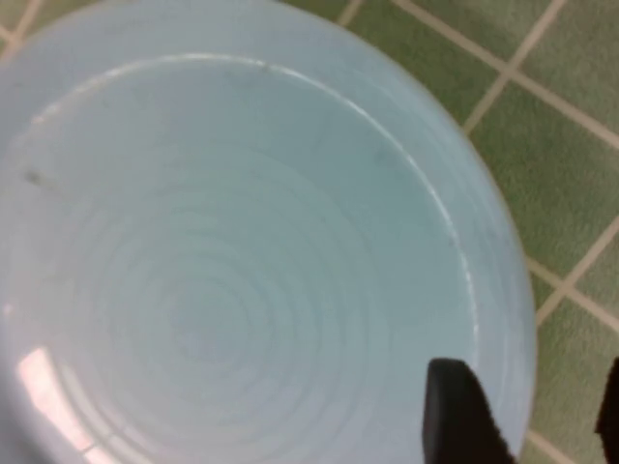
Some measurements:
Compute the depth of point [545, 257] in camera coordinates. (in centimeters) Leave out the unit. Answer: 17.6
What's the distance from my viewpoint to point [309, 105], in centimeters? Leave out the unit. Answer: 18.5
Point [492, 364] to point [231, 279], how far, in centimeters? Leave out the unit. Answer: 8.6
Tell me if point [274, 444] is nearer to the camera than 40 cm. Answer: Yep.
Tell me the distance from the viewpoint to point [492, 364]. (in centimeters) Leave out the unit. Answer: 17.4
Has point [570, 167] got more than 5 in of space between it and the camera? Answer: Yep.
